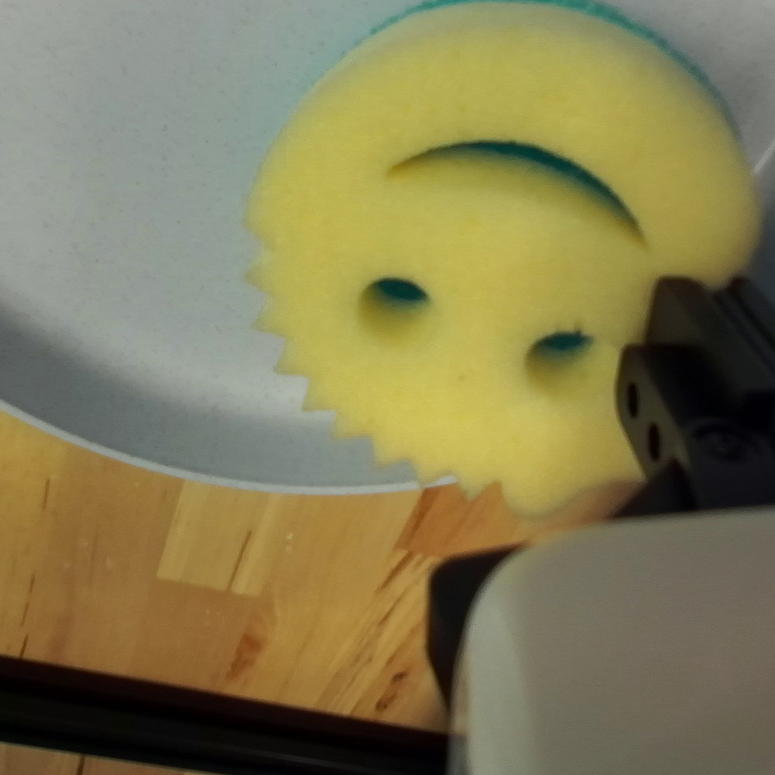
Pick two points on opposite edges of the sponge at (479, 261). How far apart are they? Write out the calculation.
Physical size ≈ 10.0 cm
Opposite edges: (381, 461), (600, 18)
Apparent size = √((600 − 381)² + (461 − 18)²) = 494 px
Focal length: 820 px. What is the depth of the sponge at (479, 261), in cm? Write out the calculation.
Distance from the camera = focal length × physical size ÷ apparent size = 820 × 10.0 ÷ 494 = 16.6 cm
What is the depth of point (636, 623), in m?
0.069
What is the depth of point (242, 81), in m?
0.179
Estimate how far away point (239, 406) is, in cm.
22.3
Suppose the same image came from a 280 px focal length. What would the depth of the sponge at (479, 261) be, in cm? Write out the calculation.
Distance from the camera = focal length × physical size ÷ apparent size = 280 × 10.0 ÷ 494 = 5.7 cm
